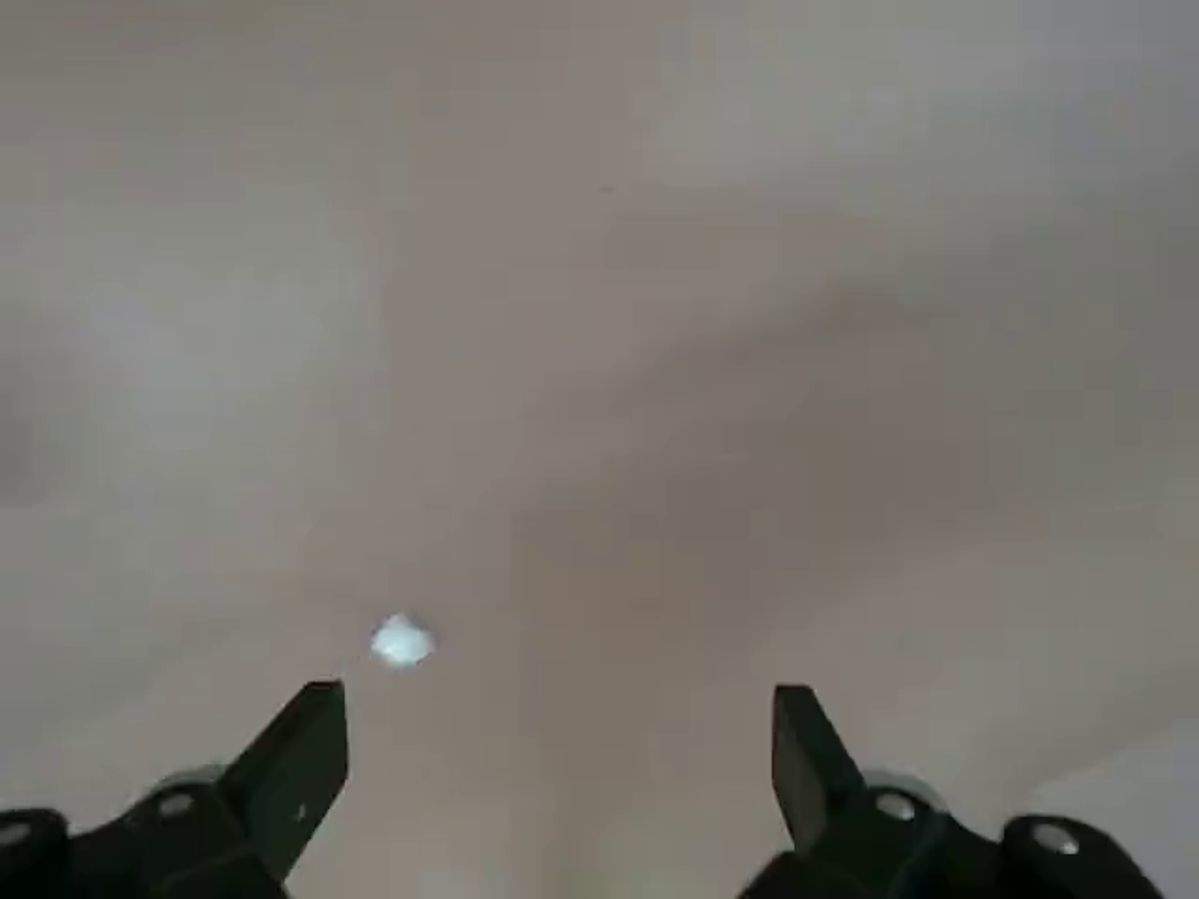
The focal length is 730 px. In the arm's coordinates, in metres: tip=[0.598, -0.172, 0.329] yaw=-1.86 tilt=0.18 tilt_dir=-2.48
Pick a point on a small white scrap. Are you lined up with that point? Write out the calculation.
Small white scrap: pixel (401, 645)
Going straight down, the gripper lands at: (525, 423)
Gap right in the image ≈ -0.089 m
Gap up in the image ≈ -0.152 m
Image right, in the arm's axes = (cos(yaw), sin(yaw)) = (cos(-1.86), sin(-1.86)) = (-0.285, -0.958)
Image up, in the arm's axes = (-sin(yaw), cos(yaw)) = (0.958, -0.285)
Move = gap right · image right + gap up · image up = -0.089 · (-0.285, -0.958) + (-0.152) · (0.958, -0.285) = (-0.120, 0.129) m
Goal = tip + move = (0.598, -0.172) + (-0.120, 0.129) = (0.478, -0.043) m
Length of the move = √((-0.120)² + 0.129²) = 0.176 m
Lined up (within 0.02 m)? 0.176 ≥ 0.02, so no
